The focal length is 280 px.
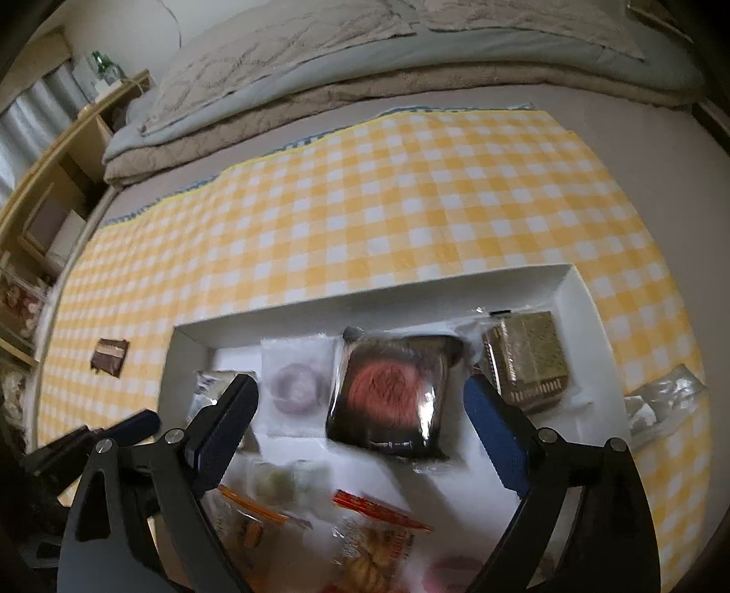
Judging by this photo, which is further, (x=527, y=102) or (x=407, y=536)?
(x=527, y=102)

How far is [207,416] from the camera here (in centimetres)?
7.7

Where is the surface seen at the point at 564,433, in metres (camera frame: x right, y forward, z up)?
(0.135, 0.133, -0.088)

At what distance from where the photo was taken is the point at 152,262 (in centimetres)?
34.0

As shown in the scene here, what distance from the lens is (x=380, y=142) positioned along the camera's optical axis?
0.307 metres

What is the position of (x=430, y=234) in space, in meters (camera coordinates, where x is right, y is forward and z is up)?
(0.061, 0.234, 0.056)

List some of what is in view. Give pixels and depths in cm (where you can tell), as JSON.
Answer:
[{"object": "clear wrapper", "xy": [662, 402]}, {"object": "brown-gold pack", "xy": [529, 361], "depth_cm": 13.7}]

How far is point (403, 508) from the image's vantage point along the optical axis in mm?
140

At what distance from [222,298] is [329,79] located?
0.454 metres

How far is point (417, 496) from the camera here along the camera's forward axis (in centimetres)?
14.2

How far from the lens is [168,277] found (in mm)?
310

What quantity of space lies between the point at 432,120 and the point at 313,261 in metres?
0.243

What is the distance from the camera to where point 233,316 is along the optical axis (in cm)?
19.2

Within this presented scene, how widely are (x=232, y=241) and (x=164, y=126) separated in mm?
498

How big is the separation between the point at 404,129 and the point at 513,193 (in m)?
0.162

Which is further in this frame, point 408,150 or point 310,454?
point 408,150

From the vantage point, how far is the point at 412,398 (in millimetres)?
148
